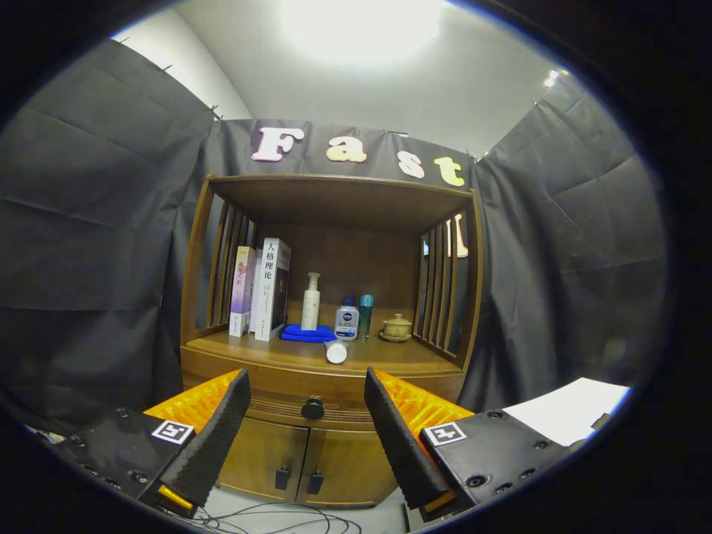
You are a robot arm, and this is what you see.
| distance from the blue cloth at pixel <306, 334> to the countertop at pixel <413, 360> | 26.5 cm. |
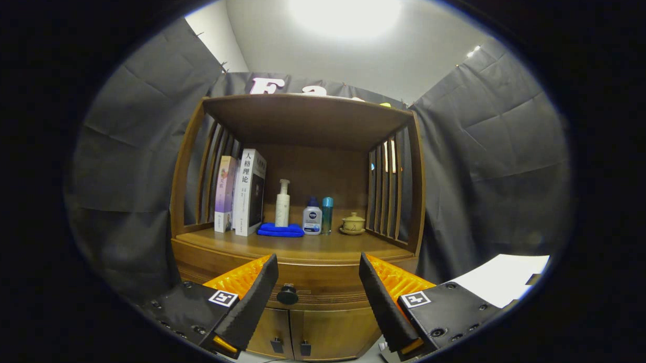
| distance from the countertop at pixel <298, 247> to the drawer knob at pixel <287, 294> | 15.1 cm. |
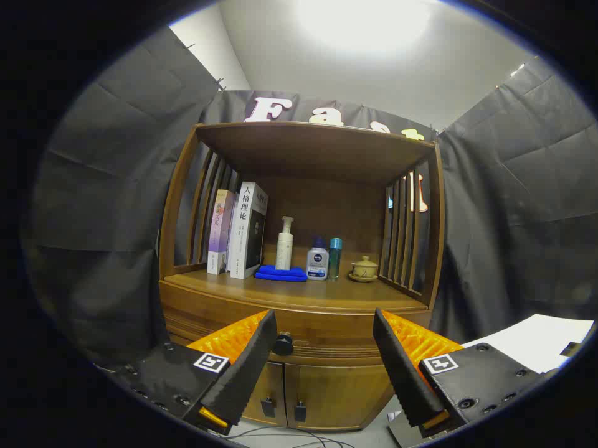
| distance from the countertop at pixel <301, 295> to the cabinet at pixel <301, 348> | 12.2 cm. |
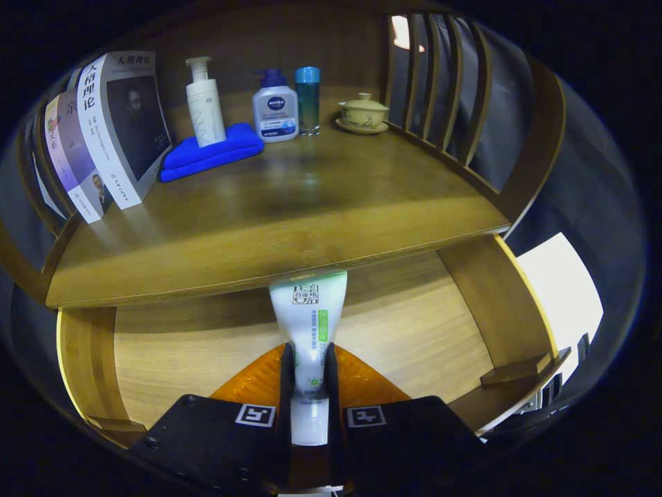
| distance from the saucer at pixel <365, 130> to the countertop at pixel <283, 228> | 26.1 cm. |
